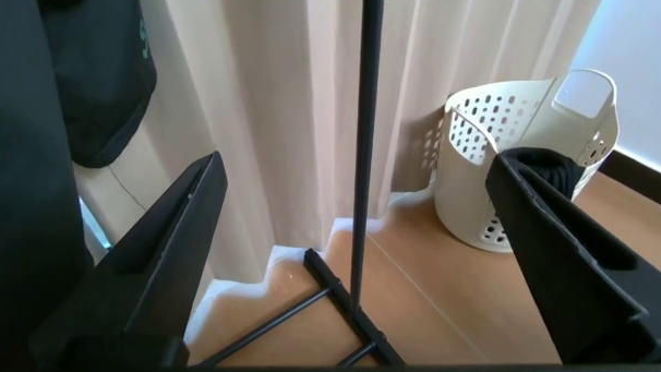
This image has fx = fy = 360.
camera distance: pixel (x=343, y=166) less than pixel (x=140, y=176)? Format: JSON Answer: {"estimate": false}
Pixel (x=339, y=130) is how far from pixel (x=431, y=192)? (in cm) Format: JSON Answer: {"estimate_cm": 45.3}
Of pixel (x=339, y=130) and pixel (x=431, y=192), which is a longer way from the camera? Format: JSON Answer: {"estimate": "pixel (x=431, y=192)"}
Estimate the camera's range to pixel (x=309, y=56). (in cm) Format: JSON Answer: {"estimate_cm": 56.4}
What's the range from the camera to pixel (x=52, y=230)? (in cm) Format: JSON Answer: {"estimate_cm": 21.2}
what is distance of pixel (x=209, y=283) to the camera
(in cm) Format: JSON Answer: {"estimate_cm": 86.7}
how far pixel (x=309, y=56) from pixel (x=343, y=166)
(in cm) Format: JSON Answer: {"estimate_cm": 37.5}
